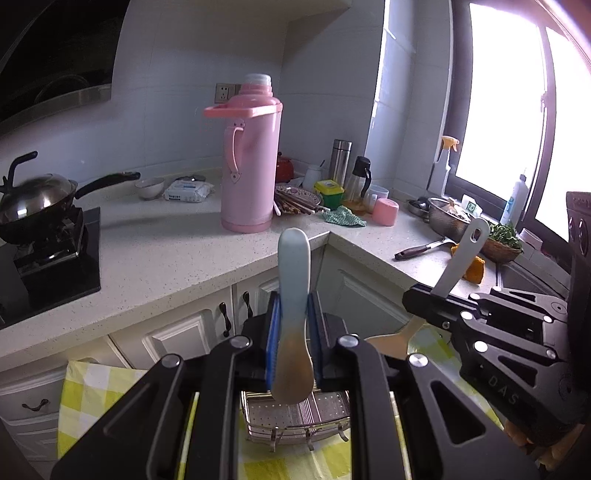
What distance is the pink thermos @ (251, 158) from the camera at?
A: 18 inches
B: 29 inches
A: 18 inches
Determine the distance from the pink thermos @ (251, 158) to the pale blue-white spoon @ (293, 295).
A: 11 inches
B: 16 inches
B: 16 inches
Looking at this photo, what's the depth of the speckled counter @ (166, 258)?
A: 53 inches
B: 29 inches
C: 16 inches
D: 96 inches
C: 16 inches
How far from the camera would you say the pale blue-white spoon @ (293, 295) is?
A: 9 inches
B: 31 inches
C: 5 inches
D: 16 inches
C: 5 inches
